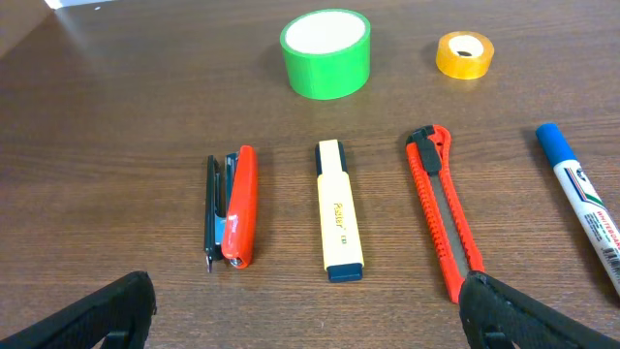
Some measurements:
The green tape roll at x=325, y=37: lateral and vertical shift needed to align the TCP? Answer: 1.5 cm to the right; 5.9 cm up
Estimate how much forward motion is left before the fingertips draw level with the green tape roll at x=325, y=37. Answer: 25.7 cm
